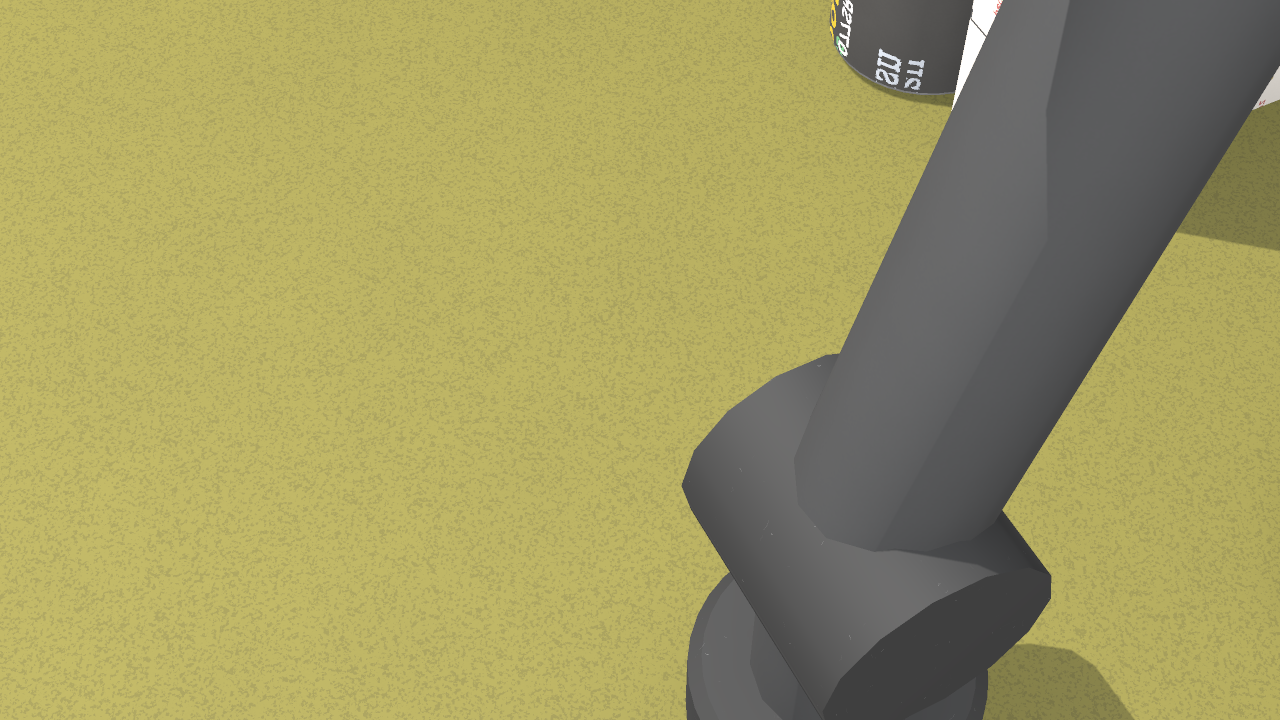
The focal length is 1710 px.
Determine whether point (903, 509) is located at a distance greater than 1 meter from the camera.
no

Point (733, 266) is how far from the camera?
approx. 0.617 meters

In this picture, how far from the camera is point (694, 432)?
approx. 0.575 meters

